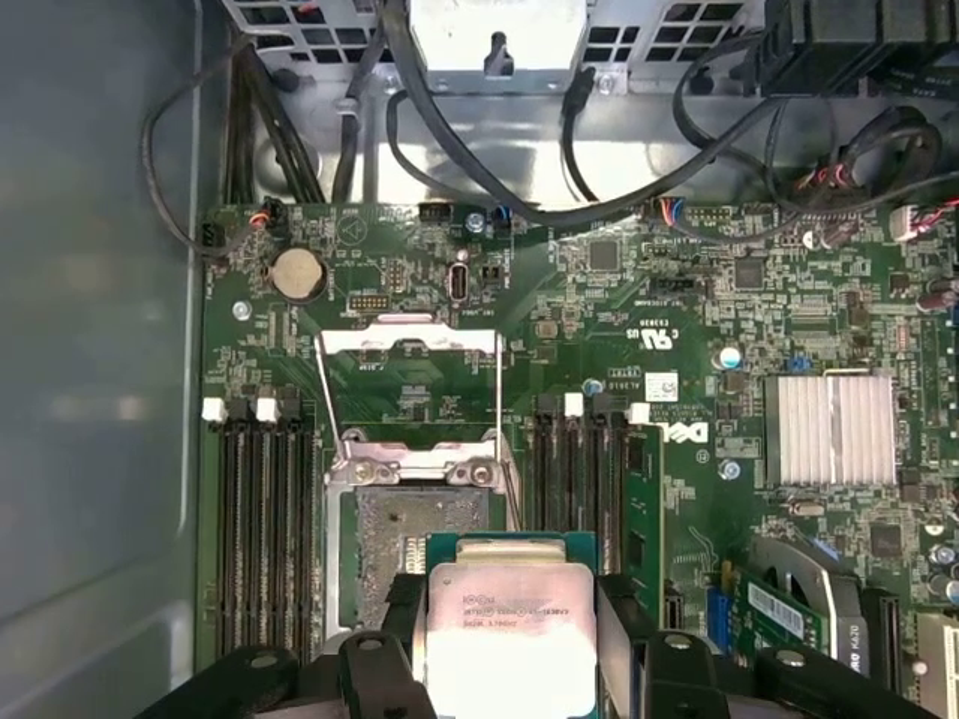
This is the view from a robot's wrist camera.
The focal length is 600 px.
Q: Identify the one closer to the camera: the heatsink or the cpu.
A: cpu
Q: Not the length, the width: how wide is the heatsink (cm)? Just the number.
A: 4.8
